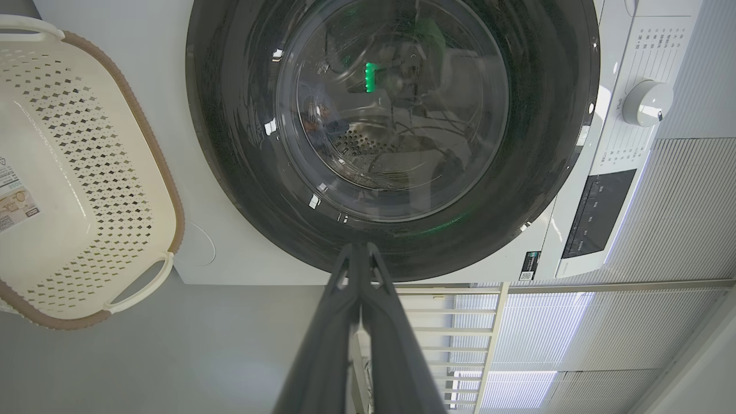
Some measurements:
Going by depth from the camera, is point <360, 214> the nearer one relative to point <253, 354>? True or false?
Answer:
True.
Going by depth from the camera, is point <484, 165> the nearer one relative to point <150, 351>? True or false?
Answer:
True.
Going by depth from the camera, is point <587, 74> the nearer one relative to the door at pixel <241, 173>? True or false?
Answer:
True.
